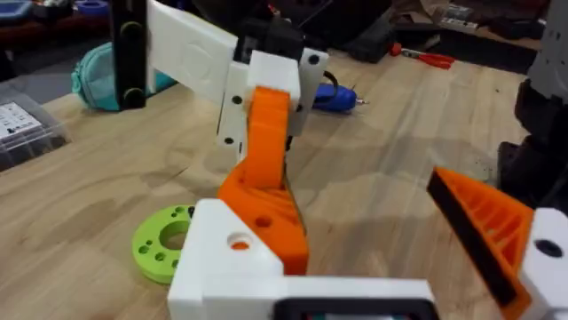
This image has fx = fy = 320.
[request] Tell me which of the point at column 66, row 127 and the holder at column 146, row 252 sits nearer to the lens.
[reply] The holder at column 146, row 252 is in front.
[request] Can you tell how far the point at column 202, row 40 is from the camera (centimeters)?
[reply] I'd say 25.5 cm.
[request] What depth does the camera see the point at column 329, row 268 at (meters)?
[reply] Depth: 0.335 m.
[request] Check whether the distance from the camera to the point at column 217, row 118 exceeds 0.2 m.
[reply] yes
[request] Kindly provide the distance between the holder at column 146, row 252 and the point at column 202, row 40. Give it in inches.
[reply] I get 8.2 in.
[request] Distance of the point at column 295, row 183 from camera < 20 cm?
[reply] no
